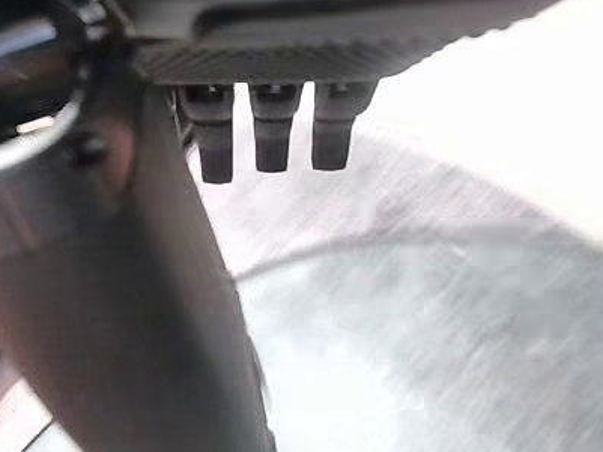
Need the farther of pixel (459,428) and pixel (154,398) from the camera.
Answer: pixel (459,428)
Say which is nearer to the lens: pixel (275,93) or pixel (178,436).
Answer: pixel (178,436)
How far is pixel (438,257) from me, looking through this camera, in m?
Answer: ~0.238 m
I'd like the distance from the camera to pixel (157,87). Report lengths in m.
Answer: ~0.058 m
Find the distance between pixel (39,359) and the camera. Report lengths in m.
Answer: ~0.057 m
